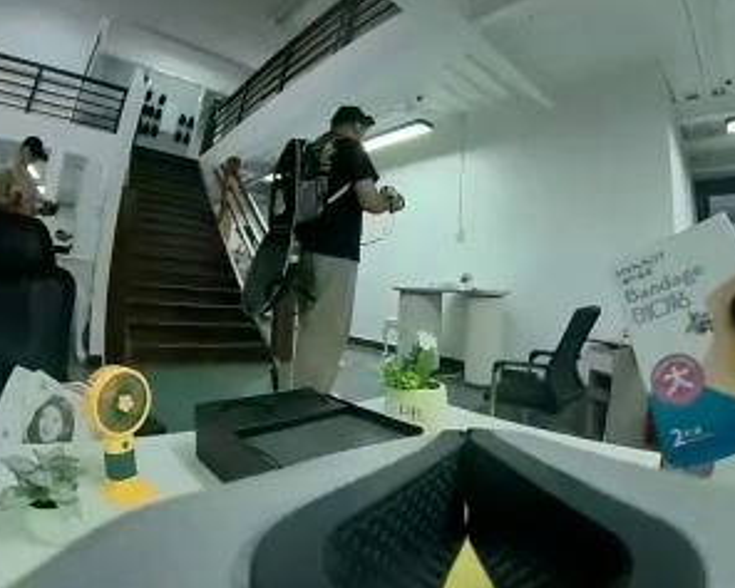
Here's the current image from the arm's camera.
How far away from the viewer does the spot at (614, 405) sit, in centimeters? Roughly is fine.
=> Around 194cm.
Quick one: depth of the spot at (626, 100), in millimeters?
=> 2169mm or so.
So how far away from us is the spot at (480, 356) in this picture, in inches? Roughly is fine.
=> About 109in from the camera.
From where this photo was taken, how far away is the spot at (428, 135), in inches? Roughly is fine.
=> 150in, roughly.
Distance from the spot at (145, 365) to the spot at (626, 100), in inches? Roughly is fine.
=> Straight line: 164in.
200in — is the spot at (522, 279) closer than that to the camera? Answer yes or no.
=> Yes
